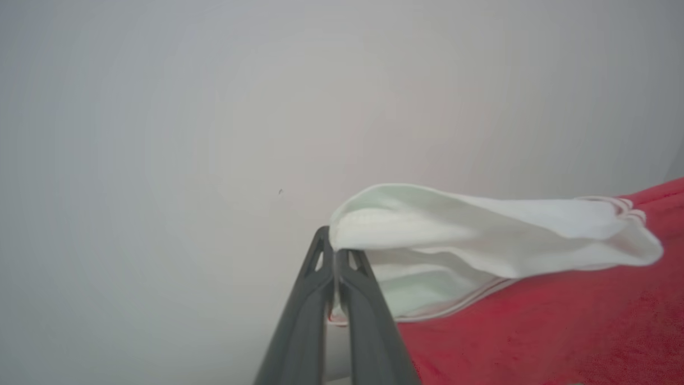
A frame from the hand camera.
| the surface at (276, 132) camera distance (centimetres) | 33.7 |
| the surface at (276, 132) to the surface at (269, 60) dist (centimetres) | 8.3 |
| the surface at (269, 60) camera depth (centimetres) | 31.6 |
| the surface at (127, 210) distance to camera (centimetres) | 31.4 |
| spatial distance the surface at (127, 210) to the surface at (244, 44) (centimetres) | 23.6 |
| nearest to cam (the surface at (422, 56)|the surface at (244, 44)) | surface at (244, 44) |
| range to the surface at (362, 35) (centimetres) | 33.2 |
